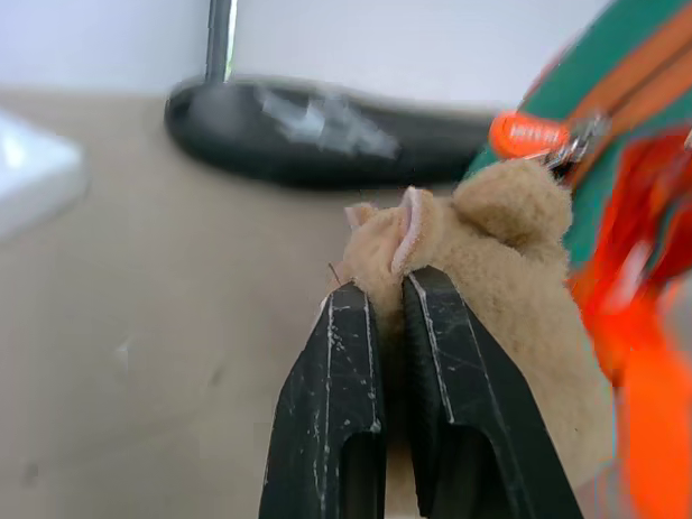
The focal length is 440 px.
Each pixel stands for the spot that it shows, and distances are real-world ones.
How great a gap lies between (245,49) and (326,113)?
29.4 cm

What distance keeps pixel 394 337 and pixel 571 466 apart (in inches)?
2.13

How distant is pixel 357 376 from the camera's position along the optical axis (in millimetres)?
63

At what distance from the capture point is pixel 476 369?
2.49 inches

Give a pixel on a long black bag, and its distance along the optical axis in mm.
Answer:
(320, 133), 503 mm

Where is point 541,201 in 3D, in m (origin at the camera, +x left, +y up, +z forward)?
(-0.048, 0.014, 0.109)

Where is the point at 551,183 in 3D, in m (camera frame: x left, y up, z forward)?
(-0.053, 0.020, 0.114)

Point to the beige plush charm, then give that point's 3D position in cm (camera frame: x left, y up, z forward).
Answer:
[490,285], at (-3.3, -0.6, 10.2)

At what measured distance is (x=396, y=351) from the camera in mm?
84

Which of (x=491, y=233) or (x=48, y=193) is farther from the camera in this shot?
(x=48, y=193)

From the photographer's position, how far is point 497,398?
0.060m

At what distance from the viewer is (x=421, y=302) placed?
0.076 metres

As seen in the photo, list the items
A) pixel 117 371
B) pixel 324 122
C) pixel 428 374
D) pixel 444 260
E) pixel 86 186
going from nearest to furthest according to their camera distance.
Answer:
pixel 428 374 → pixel 444 260 → pixel 117 371 → pixel 86 186 → pixel 324 122

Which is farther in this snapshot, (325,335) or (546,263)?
(546,263)

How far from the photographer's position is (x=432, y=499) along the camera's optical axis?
0.063m

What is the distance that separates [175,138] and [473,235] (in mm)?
427

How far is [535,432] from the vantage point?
5.8 cm

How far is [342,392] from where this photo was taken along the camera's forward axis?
0.061 meters

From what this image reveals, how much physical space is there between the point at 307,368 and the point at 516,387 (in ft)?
0.100
